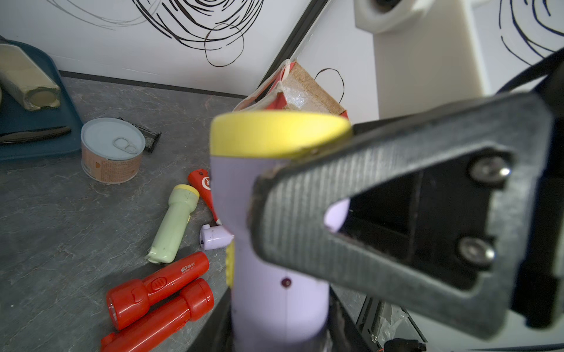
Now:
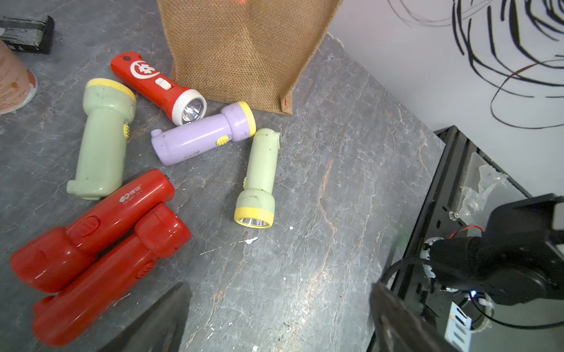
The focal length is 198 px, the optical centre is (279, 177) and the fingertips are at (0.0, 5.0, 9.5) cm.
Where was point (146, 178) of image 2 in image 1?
[197, 257]
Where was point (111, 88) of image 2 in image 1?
[193, 193]
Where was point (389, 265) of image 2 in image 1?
out of view
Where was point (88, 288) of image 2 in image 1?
[145, 330]
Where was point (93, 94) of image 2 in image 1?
[182, 194]
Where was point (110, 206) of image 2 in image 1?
[173, 272]
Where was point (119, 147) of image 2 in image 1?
[182, 230]
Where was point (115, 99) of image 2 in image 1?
[192, 200]
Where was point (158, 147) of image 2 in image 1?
[207, 237]
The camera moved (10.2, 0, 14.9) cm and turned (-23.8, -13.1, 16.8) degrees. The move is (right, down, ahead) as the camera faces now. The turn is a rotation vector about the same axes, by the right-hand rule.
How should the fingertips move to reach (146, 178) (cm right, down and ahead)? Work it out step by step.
Same point in image 1: (197, 257)
Lens distortion: small
Without the rotation = (197, 257) rotated by (23.8, 13.1, -16.8) degrees = (262, 181)
Parallax in x = 262 - 146 = 116 px
Pixels from centre = 262 - 279 = -17 px
Depth = (focal length × move right - pixels from centre × move ahead) / parallax = (198 × 10.2 - (-17) × 14.9) / 116 = (2019.6 - (-253.3)) / 116 = 2272.9 / 116 = 19.6 cm
Right of the camera ≈ -13.3 cm
Down from the camera ≈ 0.0 cm
From the fingertips = (right, down, depth) - fingertips = (-13.3, 0.0, 19.6) - (0.0, 5.0, 9.5) = (-13.3, -5.0, 10.1) cm
Would the fingertips close on that exact spot? no
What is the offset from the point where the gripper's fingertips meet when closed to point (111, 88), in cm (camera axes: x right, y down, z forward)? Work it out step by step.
Same point in image 1: (193, 193)
Lens distortion: small
Without the rotation = (193, 193) rotated by (23.8, 13.1, -16.8) degrees = (237, 128)
Parallax in x = 237 - 111 = 126 px
Pixels from centre = 237 - 279 = -42 px
Depth = (focal length × move right - pixels from centre × move ahead) / parallax = (198 × 10.2 - (-42) × 14.9) / 126 = (2019.6 - (-625.8)) / 126 = 2645.4 / 126 = 21.0 cm
Right of the camera ≈ -18.0 cm
Down from the camera ≈ -9.0 cm
From the fingertips = (right, down, depth) - fingertips = (-18.0, -9.0, 21.0) - (0.0, 5.0, 9.5) = (-18.0, -14.0, 11.5) cm
Would the fingertips close on that exact spot? no
